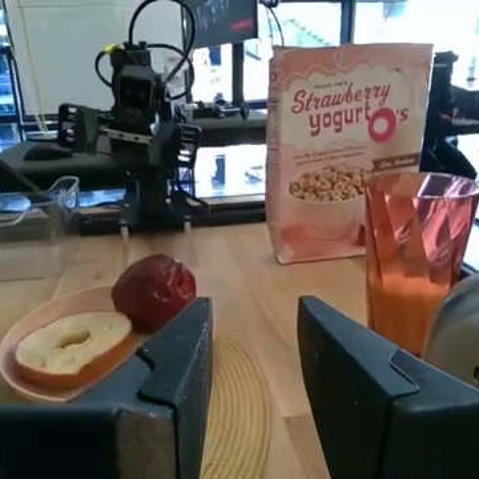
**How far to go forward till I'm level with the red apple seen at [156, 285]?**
27.7 cm in the pointing direction.

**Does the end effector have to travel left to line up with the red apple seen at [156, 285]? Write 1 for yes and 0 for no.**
1

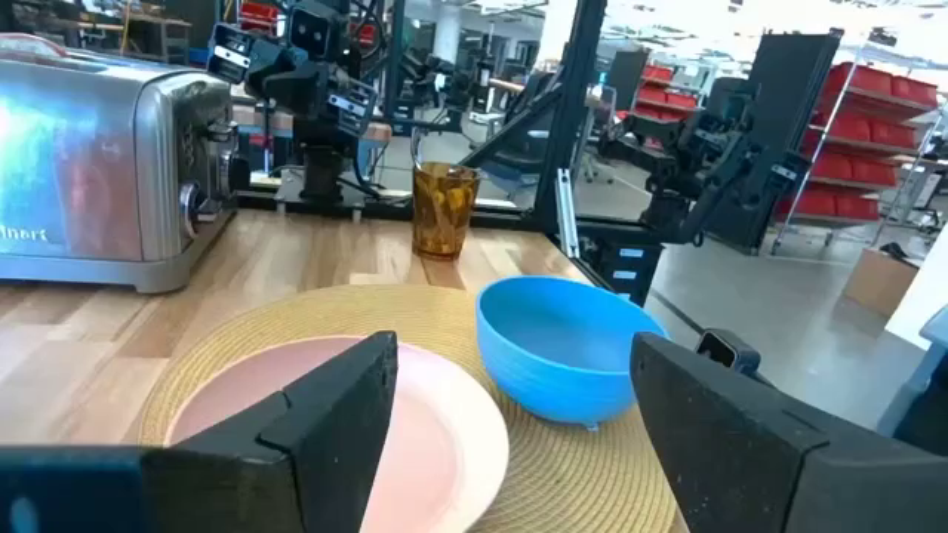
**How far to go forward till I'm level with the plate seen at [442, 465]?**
14.4 cm in the pointing direction.

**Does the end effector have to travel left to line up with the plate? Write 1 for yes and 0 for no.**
1

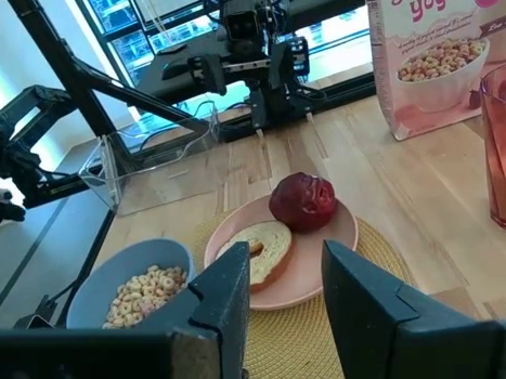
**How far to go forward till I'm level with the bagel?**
30.7 cm in the pointing direction.

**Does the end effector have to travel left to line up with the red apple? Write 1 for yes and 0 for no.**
0

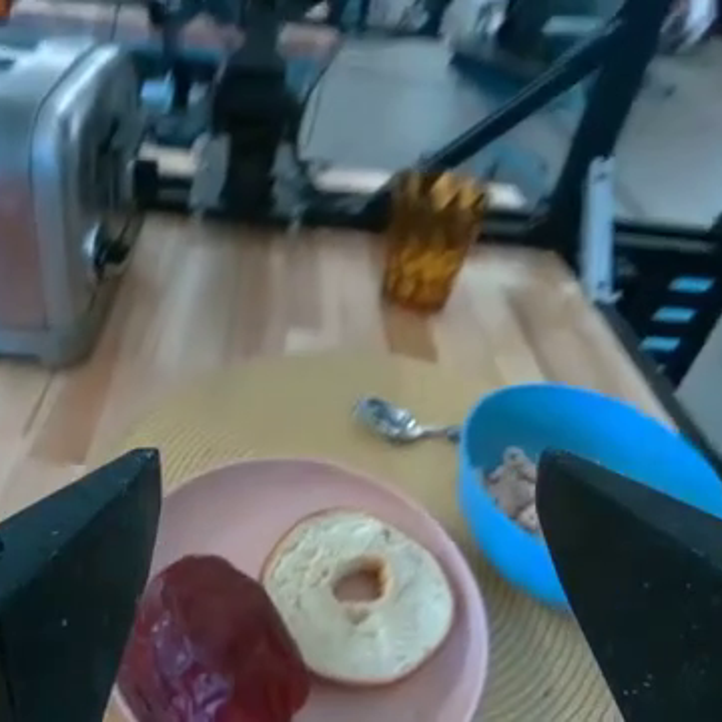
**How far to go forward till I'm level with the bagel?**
16.4 cm in the pointing direction.

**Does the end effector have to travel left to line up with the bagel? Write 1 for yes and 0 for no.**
0

